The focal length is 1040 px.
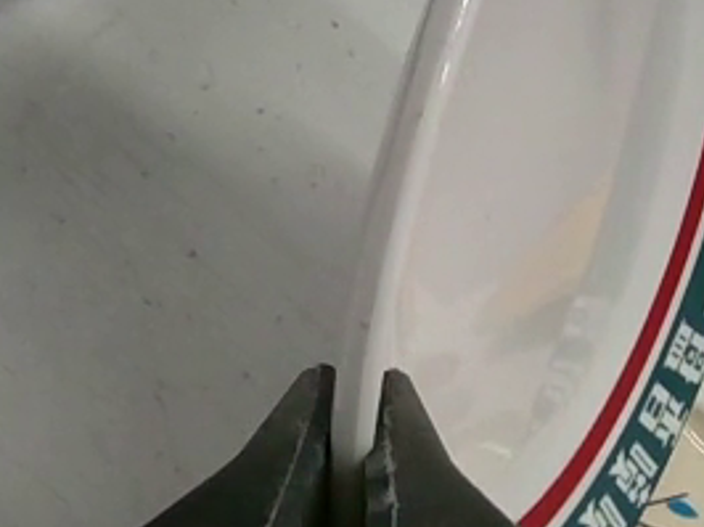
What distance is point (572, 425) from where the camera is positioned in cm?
23.5

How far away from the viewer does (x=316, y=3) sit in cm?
36.4

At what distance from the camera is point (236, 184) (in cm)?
29.4

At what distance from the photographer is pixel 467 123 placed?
0.541 feet

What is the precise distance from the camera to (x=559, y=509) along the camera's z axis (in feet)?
0.756

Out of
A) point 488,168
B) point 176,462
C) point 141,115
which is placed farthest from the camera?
point 141,115

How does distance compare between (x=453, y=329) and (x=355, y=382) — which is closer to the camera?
(x=355, y=382)

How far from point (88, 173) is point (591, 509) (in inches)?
5.89

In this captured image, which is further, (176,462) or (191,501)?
(176,462)

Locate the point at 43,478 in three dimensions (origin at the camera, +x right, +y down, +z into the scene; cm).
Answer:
(-6.4, 4.4, 21.7)

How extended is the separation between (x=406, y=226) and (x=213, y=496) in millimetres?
33

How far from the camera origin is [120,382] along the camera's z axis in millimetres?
239

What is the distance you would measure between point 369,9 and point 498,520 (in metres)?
0.311

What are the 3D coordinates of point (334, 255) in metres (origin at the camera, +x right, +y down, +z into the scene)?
(-0.005, -0.002, 0.298)

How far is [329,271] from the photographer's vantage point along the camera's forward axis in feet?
0.962

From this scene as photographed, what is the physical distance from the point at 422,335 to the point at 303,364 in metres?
0.105

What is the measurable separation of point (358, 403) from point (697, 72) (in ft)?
0.513

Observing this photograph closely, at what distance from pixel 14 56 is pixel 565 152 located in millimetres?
154

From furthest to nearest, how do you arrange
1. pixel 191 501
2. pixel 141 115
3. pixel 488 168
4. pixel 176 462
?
pixel 141 115
pixel 176 462
pixel 488 168
pixel 191 501

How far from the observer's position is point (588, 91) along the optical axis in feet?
0.664

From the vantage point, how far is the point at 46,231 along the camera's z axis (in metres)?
0.251

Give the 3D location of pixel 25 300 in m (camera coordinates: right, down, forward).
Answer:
(-0.074, 0.008, 0.238)
